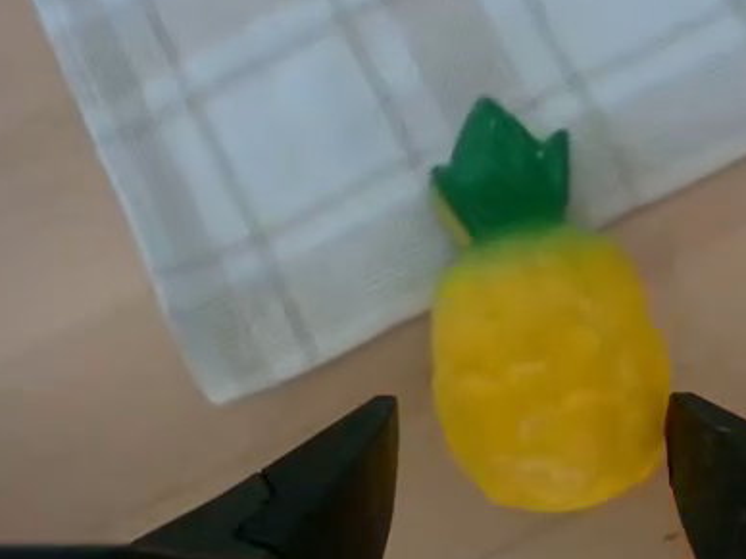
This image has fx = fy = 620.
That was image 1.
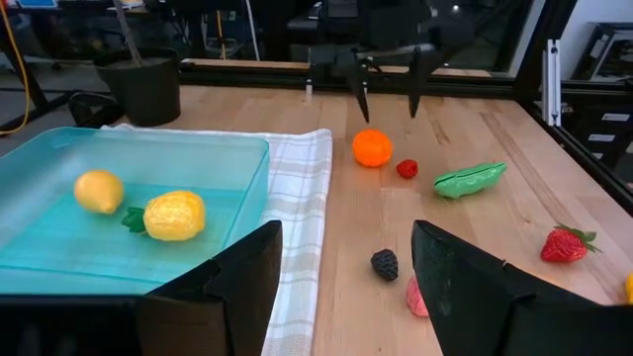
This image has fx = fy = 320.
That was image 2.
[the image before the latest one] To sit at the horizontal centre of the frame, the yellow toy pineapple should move left.
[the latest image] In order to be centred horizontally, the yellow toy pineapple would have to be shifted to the right.
